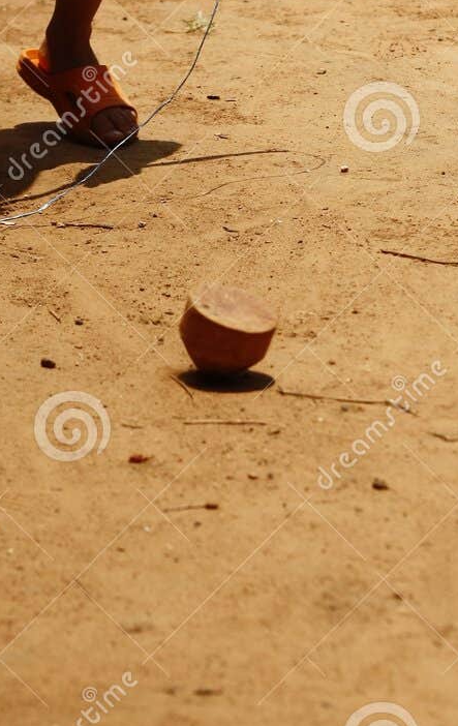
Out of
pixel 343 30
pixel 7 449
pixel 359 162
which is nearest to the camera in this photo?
pixel 7 449

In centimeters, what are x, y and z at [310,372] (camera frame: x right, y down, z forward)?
(13, 1, 279)

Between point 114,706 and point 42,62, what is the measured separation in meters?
1.93

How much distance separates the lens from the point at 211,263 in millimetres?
3127

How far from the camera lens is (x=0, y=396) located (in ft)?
9.21

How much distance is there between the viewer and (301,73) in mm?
3901

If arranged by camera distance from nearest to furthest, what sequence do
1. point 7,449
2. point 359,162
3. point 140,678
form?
point 140,678, point 7,449, point 359,162

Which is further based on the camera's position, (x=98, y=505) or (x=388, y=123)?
(x=388, y=123)

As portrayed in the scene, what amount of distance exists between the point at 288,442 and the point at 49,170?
47.4 inches

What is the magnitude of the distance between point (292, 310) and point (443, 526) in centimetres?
67

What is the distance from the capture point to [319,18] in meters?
4.23

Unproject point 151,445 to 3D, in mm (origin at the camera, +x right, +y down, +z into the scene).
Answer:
(-114, 120, 2637)

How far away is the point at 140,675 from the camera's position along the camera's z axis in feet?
7.27

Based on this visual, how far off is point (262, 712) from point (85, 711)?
0.22m

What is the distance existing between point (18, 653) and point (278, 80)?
1.92m

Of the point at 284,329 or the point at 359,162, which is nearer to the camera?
the point at 284,329

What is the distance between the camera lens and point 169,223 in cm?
328

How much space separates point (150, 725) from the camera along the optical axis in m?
2.14

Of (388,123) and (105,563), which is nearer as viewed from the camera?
(105,563)

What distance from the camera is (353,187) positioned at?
10.9ft

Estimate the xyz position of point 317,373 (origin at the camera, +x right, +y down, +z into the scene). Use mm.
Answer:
(137, 16, 2778)

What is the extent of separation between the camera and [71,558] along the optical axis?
7.98 ft

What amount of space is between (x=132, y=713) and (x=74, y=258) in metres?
1.20
